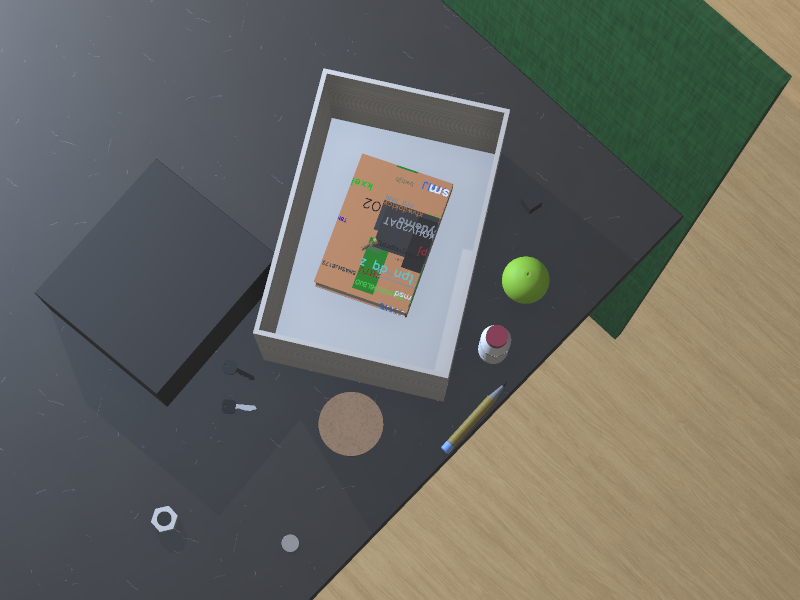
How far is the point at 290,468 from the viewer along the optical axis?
206.4 centimetres

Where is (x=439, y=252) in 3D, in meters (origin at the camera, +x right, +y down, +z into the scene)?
(0.057, -0.068, 2.137)

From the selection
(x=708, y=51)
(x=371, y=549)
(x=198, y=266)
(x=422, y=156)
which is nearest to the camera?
(x=708, y=51)

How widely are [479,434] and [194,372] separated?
1004mm

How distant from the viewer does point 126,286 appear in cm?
202.7

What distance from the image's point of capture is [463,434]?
6.772 ft

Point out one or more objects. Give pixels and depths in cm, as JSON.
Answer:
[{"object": "bottle", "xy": [494, 344], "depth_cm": 201.8}, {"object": "book", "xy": [397, 229], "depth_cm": 211.7}]

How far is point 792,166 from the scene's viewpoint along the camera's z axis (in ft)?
10.193

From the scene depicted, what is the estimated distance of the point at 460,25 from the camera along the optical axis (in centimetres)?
222.7

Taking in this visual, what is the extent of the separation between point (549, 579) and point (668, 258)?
0.786m

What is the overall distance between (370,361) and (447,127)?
15.20 inches

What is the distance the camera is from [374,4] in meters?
2.234

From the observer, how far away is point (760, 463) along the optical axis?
295.5 centimetres

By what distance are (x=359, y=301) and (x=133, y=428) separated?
36.3cm

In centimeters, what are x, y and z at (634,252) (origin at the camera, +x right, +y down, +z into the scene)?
(33.7, -6.8, 214.1)

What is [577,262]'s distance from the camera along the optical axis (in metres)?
2.138

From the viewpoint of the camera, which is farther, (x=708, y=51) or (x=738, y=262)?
(x=738, y=262)
